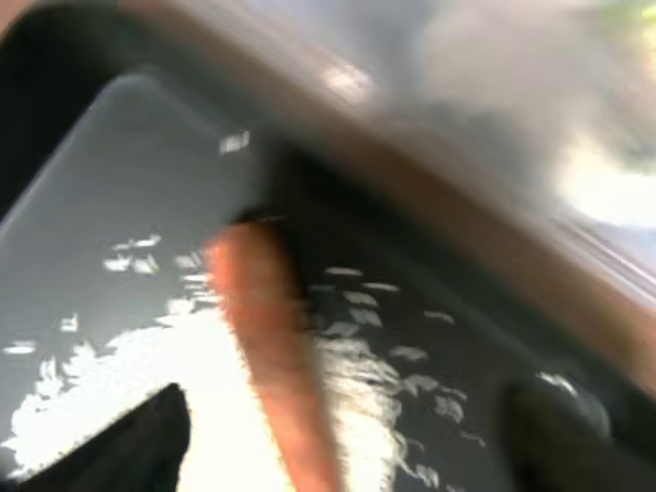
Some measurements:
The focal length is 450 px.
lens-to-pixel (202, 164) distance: 16.8 centimeters
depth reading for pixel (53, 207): 16.4 centimeters
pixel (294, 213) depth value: 17.2 centimeters
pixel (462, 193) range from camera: 17.8 centimeters
